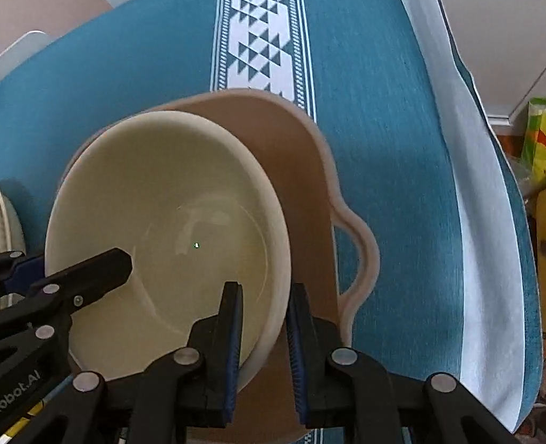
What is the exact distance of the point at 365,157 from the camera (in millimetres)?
184

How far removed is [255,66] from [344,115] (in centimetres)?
7.6

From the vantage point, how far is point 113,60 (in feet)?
0.85

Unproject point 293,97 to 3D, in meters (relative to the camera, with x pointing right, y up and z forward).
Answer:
(0.014, 0.081, 0.203)

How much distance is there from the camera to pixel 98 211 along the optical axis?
0.14 meters

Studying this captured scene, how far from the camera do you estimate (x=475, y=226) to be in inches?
5.78

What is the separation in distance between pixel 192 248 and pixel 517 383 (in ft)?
0.58

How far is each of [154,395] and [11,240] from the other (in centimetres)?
27.7

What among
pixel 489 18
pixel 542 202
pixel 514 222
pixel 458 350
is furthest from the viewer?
pixel 542 202

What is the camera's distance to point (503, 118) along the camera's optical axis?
0.77 m

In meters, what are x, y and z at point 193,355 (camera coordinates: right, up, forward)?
(-0.020, -0.034, 0.076)

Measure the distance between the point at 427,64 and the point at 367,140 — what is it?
63 mm

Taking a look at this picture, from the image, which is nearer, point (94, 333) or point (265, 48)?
point (94, 333)

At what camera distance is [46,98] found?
0.941ft

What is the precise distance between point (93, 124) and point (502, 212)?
0.31m

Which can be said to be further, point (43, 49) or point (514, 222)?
point (43, 49)

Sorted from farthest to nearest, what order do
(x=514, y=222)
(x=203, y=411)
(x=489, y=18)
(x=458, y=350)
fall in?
(x=489, y=18) > (x=458, y=350) > (x=514, y=222) > (x=203, y=411)

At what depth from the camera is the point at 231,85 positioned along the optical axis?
0.714ft

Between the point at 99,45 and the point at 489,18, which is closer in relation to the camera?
the point at 99,45

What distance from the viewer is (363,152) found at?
0.607ft

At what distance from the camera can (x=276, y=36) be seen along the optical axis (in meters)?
0.21

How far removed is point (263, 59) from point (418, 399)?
22.1 centimetres

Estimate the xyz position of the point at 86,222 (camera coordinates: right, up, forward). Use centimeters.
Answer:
(-9.2, -0.1, 14.3)
